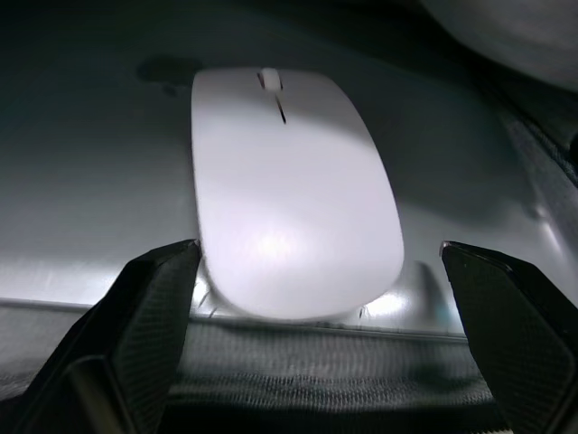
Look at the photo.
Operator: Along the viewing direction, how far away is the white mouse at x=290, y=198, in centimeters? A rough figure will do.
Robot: approximately 10 cm
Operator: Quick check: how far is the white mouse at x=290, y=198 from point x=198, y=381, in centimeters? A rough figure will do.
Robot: approximately 5 cm
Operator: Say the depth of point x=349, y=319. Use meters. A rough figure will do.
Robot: approximately 0.11 m
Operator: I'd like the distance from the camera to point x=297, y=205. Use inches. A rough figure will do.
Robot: approximately 4 in
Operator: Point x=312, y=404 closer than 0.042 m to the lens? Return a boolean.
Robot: false
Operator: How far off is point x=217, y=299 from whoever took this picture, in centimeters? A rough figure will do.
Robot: approximately 10 cm
